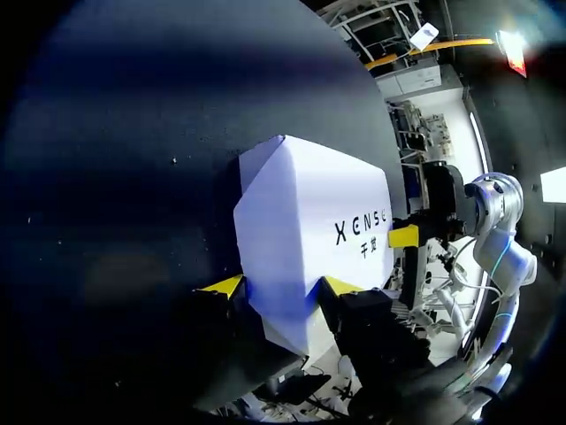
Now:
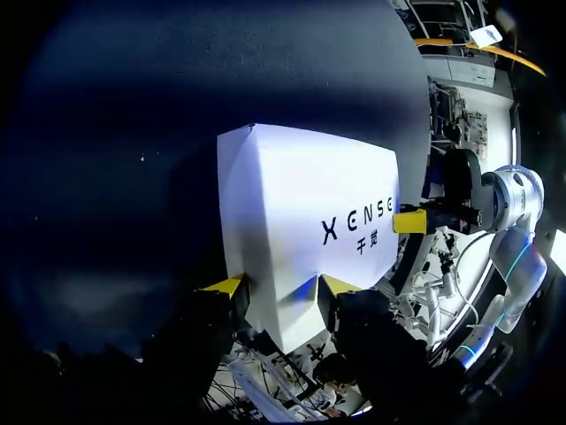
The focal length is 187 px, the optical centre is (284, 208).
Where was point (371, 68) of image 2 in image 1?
[342, 94]
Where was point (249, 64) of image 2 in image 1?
[259, 90]
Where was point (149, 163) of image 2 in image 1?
[183, 166]
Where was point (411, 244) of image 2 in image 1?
[409, 258]
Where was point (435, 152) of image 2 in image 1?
[406, 168]
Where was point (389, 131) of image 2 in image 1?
[368, 147]
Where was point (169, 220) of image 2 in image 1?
[205, 231]
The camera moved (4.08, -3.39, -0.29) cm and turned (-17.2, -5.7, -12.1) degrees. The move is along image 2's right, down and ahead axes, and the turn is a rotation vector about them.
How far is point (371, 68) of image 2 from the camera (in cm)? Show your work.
Same point in image 1: (342, 94)
Lens distortion: too large to triangulate
Depth by eye ~ 19.0 cm
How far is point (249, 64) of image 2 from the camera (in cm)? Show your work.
Same point in image 1: (259, 90)
Lens distortion: too large to triangulate
Depth by eye ~ 10.3 cm
